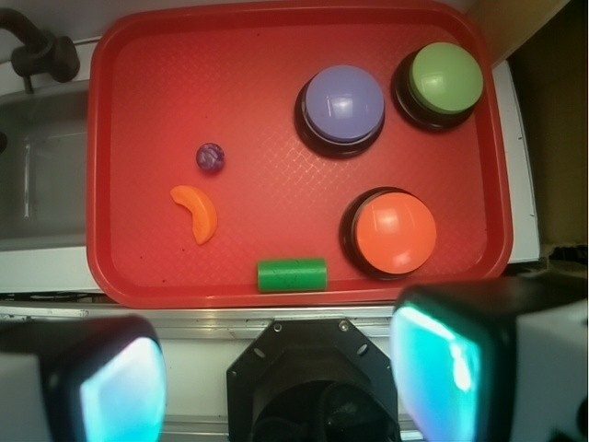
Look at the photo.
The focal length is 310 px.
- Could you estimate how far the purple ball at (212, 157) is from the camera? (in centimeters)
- 27.6 centimeters
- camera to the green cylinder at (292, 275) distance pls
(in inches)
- 10.2 inches
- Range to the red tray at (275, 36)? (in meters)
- 0.302 meters
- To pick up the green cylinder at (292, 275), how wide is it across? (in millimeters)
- 28 millimeters
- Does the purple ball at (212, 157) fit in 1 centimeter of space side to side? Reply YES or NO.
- NO
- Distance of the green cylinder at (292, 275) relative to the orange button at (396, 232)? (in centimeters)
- 9.4 centimeters
